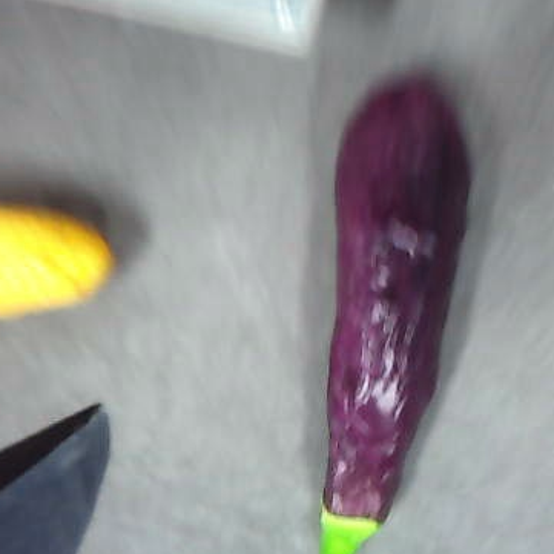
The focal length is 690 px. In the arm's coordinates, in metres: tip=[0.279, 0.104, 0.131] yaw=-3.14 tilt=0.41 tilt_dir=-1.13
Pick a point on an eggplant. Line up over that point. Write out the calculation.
Eggplant: at (402, 168)
Where the gripper would land: (404, 369)
Gap right in the image ≈ -0.001 m
Gap up in the image ≈ 0.064 m
Image right, in the arm's axes = (cos(yaw), sin(yaw)) = (cos(-3.14), sin(-3.14)) = (-1.000, -0.002)
Image up, in the arm's axes = (-sin(yaw), cos(yaw)) = (0.002, -1.000)
Move = gap right * image right + gap up * image up = -0.001 * (-1.000, -0.002) + 0.064 * (0.002, -1.000) = (0.001, -0.064) m
Goal = tip + move = (0.279, 0.104) + (0.001, -0.064) = (0.280, 0.040) m
Distance to move = sqrt(0.001^2 + (-0.064)^2) = 0.064 m
Already lined up (within 0.02 m)? 0.064 >= 0.02, so no
